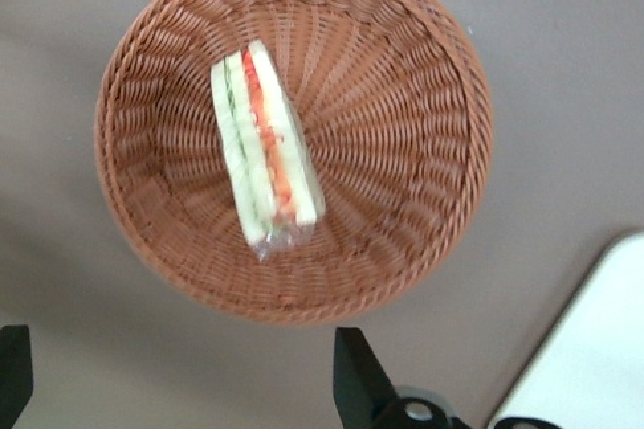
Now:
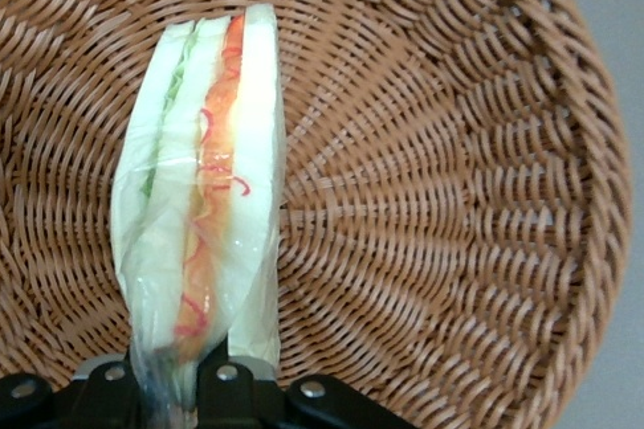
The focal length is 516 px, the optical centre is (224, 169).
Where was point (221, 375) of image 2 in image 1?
on the gripper
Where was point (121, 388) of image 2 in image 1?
on the gripper
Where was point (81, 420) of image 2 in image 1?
on the gripper
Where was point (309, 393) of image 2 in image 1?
on the gripper
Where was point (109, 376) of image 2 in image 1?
on the gripper
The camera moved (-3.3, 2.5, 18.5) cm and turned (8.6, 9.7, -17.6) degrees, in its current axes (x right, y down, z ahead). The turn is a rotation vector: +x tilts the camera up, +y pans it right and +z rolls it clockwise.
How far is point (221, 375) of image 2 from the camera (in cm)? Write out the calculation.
Match in image 1: it moves with the camera, so can't triangulate
Estimated depth ≈ 11.6 cm
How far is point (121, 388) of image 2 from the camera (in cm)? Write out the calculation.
Match in image 1: it moves with the camera, so can't triangulate
Estimated depth ≈ 11.2 cm
